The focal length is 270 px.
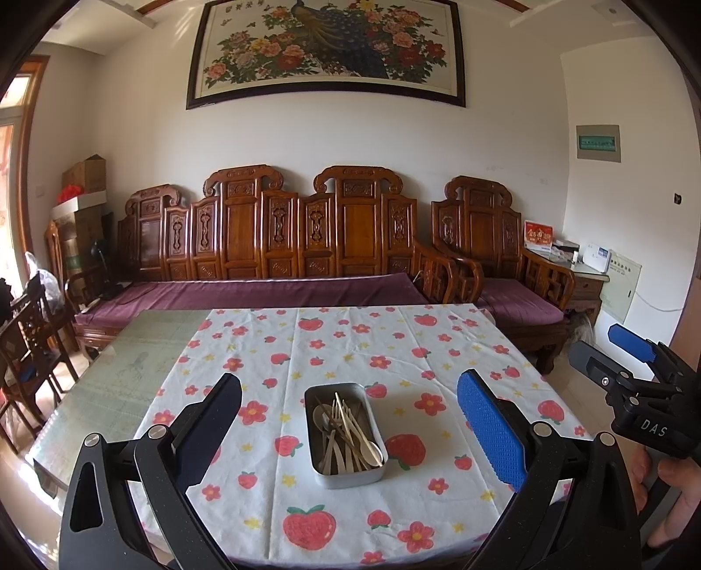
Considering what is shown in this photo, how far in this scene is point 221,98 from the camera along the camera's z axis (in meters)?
1.194

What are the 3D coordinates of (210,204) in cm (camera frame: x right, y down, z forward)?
(-86.0, -58.3, 143.5)

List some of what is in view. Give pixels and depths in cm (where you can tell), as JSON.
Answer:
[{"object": "armchair", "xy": [504, 272], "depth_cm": 161.7}, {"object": "glass-topped table", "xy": [110, 386]}, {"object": "white strawberry-print cloth", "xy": [351, 351], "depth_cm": 72.6}, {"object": "grey metal tray", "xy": [346, 476], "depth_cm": 34.5}, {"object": "carved wooden sofa", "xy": [281, 263], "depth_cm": 153.9}]

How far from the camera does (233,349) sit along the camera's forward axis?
27.82 inches

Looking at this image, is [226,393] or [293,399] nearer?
[226,393]

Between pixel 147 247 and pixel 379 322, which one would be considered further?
pixel 147 247

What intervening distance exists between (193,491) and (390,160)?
5.630ft

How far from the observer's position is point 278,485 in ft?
1.184

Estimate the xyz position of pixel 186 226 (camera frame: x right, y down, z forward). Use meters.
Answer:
(-1.040, -0.456, 1.449)

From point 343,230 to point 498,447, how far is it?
1523 millimetres

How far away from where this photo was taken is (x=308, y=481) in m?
0.373

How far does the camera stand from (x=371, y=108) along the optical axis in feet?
4.349

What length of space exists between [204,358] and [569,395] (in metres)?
1.827

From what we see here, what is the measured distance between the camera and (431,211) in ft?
5.215

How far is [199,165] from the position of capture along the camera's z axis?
137.0 cm

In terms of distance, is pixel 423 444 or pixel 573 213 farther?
pixel 573 213

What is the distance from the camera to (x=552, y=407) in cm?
48.2

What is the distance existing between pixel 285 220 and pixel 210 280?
0.597 metres
